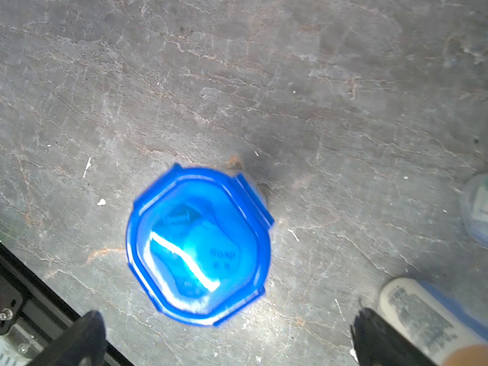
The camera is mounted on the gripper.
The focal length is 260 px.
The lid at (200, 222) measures 9cm across.
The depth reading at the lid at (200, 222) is 15cm.
